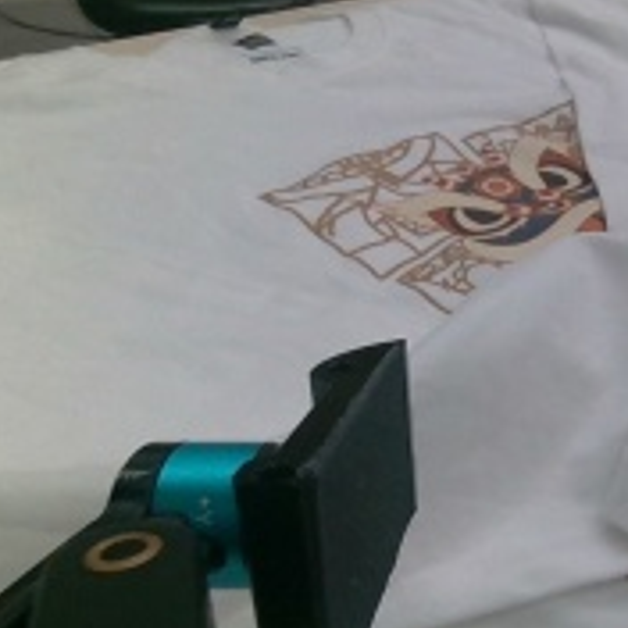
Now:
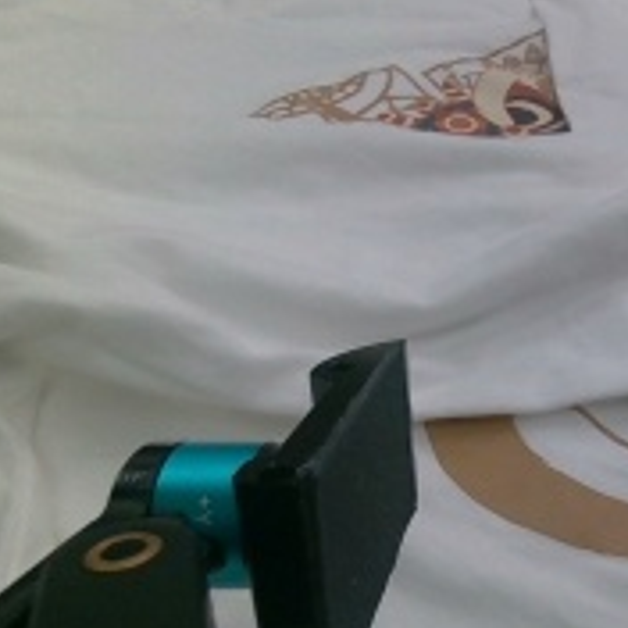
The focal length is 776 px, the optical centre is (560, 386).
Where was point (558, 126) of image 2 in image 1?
[586, 190]
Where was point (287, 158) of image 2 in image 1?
[341, 218]
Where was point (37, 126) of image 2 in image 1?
[118, 186]
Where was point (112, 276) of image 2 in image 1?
[190, 323]
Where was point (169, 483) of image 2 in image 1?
on the gripper
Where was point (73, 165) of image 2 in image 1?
[151, 222]
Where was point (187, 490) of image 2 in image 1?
on the gripper
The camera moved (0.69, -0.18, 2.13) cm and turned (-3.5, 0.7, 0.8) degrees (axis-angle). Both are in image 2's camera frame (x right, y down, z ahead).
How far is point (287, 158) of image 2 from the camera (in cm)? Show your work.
Same point in image 1: (341, 218)
Lens distortion: small
Corrected for the turn = (341, 218) rotated by (3.5, -0.7, -0.8) degrees = (325, 170)
Shift in x = 325 - 287 = 38 px
Pixels from centre = 325 - 560 = -235 px
Depth = (focal length · move right - pixels from centre · move ahead) / shift = (776 · 0.69 - (-235) · 2.13) / 38 = (535.44 - (-500.55)) / 38 = 1035.99 / 38 = 27.3 cm
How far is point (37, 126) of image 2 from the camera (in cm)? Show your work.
Same point in image 1: (118, 186)
Lens distortion: too large to triangulate
Depth by eye ≈ 26.1 cm
